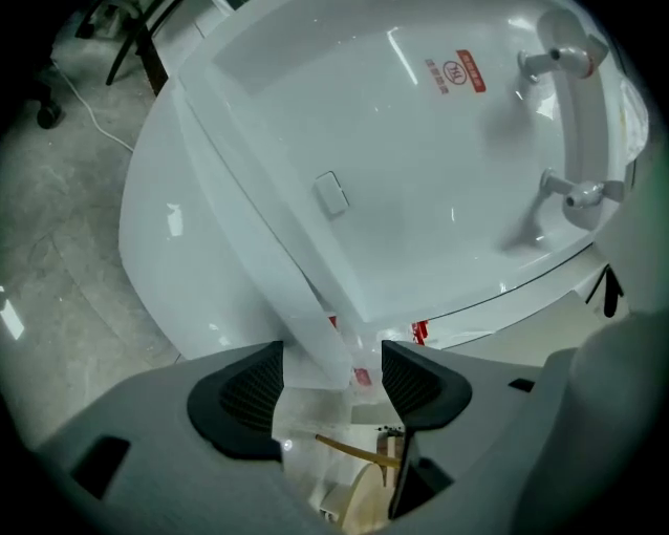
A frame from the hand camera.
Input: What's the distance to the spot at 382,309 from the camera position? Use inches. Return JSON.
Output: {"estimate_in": 6.0}
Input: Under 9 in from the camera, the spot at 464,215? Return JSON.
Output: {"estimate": true}
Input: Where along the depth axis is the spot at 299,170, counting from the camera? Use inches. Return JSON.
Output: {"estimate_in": 4.0}
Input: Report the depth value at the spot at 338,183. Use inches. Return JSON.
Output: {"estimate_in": 4.2}
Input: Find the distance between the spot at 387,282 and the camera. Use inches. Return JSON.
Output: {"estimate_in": 6.0}
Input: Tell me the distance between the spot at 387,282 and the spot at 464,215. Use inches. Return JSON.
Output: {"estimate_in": 3.6}
